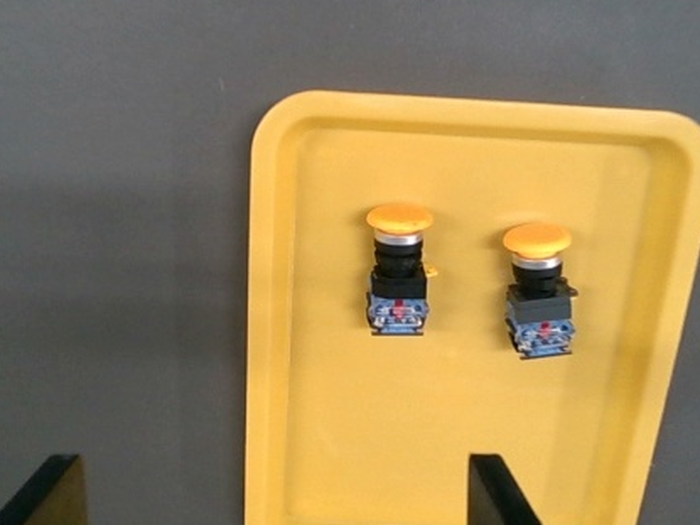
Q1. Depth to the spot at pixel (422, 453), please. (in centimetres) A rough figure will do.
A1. 47 cm.

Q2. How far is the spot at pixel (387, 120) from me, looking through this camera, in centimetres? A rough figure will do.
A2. 37 cm.

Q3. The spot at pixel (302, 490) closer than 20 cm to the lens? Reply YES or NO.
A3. NO.

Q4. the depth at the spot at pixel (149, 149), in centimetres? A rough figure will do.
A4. 40 cm.

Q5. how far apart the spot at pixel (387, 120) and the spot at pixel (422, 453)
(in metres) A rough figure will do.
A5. 0.24 m.

